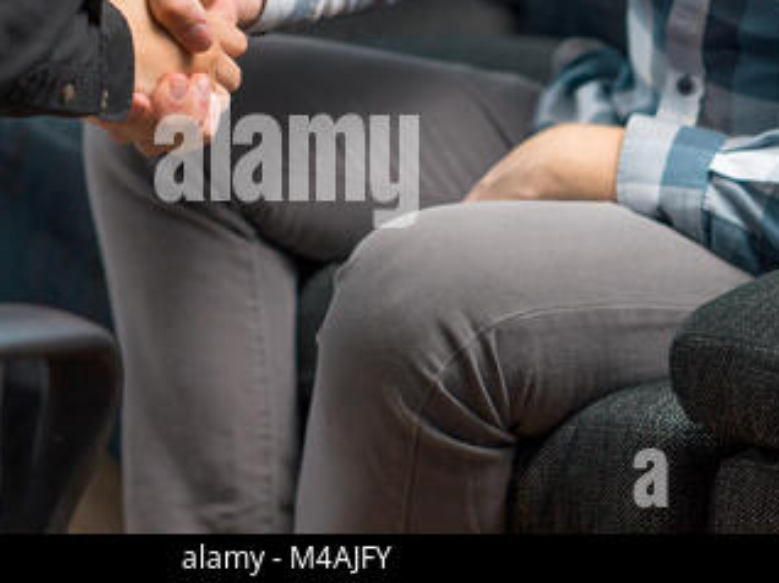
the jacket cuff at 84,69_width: 0.10 m
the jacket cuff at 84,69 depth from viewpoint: 1.81 m
